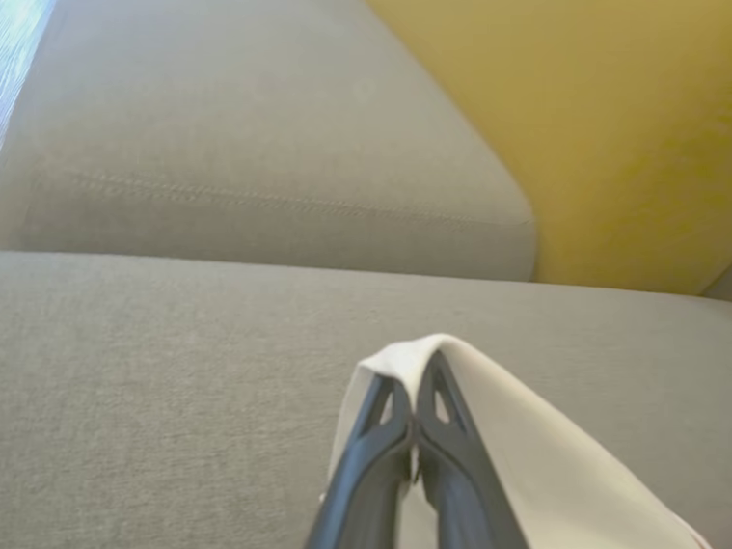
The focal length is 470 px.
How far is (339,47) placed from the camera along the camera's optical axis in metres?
0.731

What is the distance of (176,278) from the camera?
0.939 ft

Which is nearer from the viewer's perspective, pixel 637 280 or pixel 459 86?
pixel 637 280

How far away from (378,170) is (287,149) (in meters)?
0.093

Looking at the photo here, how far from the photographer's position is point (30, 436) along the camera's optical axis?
18.6 centimetres

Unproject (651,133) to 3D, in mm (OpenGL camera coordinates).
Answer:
(315, 157, -507)

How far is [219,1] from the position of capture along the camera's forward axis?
71.6 centimetres

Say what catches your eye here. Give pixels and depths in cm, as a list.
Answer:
- yellow cushion (613, 108): 54.8 cm

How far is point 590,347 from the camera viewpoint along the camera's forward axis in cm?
33.3

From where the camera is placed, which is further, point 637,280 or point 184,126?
point 637,280

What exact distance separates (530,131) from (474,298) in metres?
0.415

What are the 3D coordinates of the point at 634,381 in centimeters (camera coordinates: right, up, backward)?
(19.0, -7.5, -31.3)

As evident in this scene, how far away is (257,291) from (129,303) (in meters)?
0.068

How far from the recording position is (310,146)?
48.6 cm

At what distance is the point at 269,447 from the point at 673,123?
0.526 metres

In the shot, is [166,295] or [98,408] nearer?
[98,408]

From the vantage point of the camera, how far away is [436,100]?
73.8 cm

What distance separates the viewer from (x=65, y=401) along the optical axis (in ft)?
0.658
